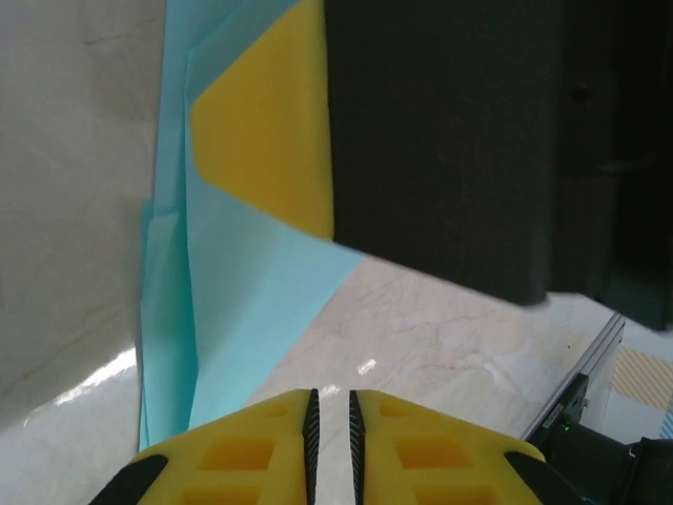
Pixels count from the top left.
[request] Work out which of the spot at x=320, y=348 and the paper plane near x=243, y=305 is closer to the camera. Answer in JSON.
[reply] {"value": "paper plane near x=243, y=305"}
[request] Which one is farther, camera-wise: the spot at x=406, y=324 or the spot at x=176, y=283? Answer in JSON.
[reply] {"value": "spot at x=406, y=324"}
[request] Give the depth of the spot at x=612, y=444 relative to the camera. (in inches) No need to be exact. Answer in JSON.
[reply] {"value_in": 15}
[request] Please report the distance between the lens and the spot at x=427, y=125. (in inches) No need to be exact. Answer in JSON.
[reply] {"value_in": 2}
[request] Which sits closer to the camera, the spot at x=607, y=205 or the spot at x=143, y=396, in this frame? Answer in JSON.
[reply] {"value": "spot at x=607, y=205"}
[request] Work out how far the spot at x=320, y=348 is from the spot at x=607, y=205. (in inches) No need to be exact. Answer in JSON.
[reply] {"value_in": 4}
